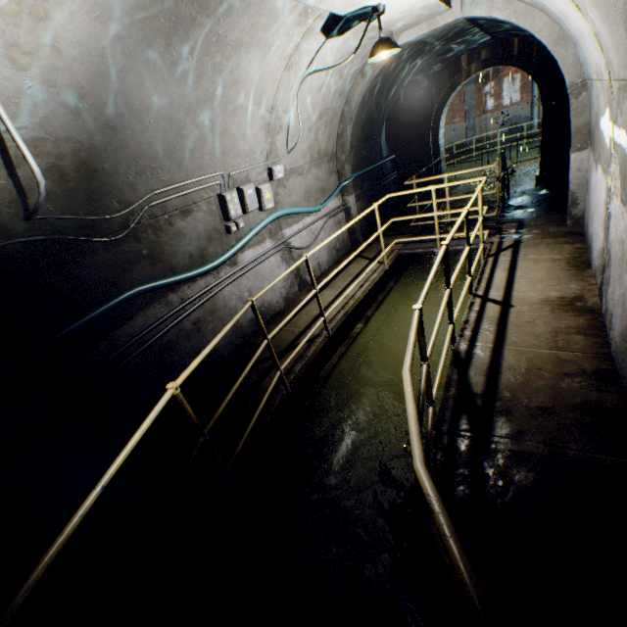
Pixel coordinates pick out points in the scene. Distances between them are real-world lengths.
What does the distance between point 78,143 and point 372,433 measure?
4393mm

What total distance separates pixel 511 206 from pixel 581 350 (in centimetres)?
575

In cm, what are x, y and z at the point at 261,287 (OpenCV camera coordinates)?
(-93, -46, 554)

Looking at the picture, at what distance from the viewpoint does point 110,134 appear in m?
2.94

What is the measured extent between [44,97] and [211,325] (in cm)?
297

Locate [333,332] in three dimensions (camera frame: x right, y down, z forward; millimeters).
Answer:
(317, 302, 4953)

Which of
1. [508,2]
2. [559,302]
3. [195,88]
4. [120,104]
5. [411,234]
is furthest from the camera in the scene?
[411,234]

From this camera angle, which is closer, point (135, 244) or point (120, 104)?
point (120, 104)

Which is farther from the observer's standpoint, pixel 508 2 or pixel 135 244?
pixel 508 2

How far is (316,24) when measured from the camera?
3977mm

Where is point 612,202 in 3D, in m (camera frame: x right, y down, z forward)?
(3.01, -1.12, 3.15)

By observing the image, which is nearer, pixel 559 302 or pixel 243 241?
pixel 559 302

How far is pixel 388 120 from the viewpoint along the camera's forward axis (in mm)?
10664

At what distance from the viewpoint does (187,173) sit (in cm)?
400

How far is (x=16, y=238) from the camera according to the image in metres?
2.48

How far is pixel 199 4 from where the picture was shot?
2.68 metres

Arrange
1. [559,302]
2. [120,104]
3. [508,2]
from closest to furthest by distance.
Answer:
[120,104] → [559,302] → [508,2]

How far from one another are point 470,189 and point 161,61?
14.1 metres

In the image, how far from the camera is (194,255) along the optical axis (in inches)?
171

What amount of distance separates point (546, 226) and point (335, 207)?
14.0 ft

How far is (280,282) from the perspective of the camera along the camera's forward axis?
5961 millimetres

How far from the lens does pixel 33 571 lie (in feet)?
4.25

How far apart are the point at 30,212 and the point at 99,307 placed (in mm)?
962
